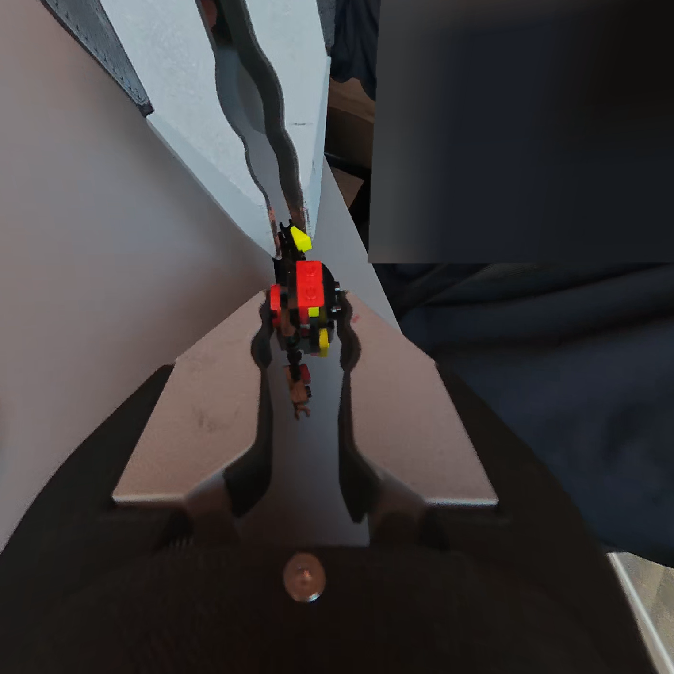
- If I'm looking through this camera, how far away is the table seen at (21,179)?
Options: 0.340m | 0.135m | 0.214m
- 0.135m
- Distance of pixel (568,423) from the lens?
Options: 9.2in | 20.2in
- 9.2in
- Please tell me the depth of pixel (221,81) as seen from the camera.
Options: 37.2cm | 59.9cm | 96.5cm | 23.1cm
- 23.1cm
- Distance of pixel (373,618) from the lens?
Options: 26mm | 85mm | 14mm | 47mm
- 47mm
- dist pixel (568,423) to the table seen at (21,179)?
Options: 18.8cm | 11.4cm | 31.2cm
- 31.2cm
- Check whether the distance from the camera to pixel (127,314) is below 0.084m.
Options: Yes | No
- No
